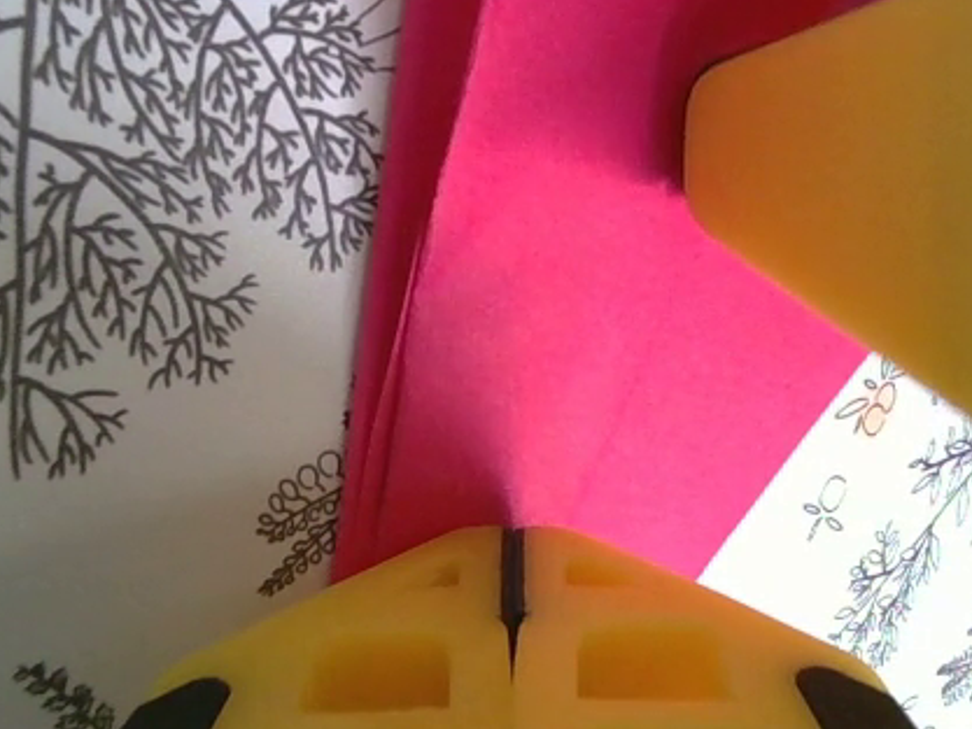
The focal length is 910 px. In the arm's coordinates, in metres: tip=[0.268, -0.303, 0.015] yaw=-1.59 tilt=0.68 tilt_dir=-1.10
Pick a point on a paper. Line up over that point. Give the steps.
Paper: at (625, 266)
Going straight down, the gripper lands at: (495, 563)
Offset right in the picture ~ 0.014 m
Offset up in the picture ~ 0.030 m
Picture right, in the arm's axes = (cos(yaw), sin(yaw)) = (cos(-1.59), sin(-1.59)) = (-0.019, -1.000)
Picture up, in the arm's axes = (-sin(yaw), cos(yaw)) = (1.000, -0.019)
Move = offset right * picture right + offset up * picture up = 0.014 * (-0.019, -1.000) + 0.030 * (1.000, -0.019) = (0.030, -0.015) m
Goal = tip + move = (0.268, -0.303) + (0.030, -0.015) = (0.298, -0.318) m
Distance to move = sqrt(0.030**2 + (-0.015)**2) = 0.034 m
Lined up to begin with (within 0.02 m)? 0.034 >= 0.02, so no
